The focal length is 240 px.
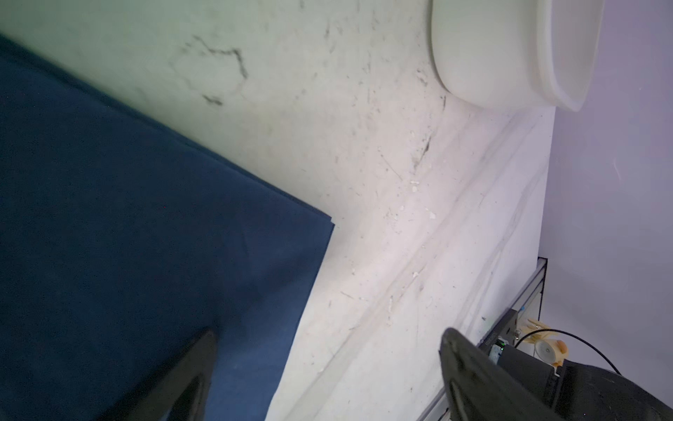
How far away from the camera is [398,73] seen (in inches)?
5.78

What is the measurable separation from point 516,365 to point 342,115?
1.241 feet

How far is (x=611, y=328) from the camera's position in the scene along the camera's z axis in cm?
46.4

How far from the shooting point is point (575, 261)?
0.48 meters

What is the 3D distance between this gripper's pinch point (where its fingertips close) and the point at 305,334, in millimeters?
38

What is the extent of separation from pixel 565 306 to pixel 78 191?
75.9cm

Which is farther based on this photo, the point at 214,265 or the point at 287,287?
the point at 287,287

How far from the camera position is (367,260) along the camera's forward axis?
5.89 inches

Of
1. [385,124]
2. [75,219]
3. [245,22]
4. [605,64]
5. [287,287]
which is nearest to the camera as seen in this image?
[75,219]

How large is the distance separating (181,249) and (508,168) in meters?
0.35

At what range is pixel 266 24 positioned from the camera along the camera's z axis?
0.10m

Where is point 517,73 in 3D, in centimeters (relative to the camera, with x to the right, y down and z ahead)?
(10.8, -7.2, 13.6)

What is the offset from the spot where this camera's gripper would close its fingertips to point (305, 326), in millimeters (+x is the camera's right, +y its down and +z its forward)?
(-13, 8, 32)

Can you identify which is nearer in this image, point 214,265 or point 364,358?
point 214,265

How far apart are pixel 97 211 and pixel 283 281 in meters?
0.07

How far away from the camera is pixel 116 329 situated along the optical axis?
0.08 meters

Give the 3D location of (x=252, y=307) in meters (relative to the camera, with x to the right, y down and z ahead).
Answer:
(-0.034, 0.041, 0.105)

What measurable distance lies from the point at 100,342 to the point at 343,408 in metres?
0.14

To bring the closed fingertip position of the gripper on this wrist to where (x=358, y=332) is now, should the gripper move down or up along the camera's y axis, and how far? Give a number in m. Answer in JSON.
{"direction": "down", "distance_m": 0.025}

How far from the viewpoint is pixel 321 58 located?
112 mm

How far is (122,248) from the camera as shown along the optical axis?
0.07m

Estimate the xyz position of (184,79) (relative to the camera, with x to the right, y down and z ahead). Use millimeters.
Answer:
(-50, -41, 81)

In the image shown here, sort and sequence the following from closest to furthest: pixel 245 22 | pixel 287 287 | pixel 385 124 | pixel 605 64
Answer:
pixel 245 22
pixel 287 287
pixel 385 124
pixel 605 64

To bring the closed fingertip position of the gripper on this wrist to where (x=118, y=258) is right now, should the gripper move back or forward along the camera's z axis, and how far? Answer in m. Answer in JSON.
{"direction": "back", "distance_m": 0.020}

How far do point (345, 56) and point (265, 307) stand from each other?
0.12 m

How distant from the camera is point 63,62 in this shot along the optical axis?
0.211 feet

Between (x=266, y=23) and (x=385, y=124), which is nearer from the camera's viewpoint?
(x=266, y=23)
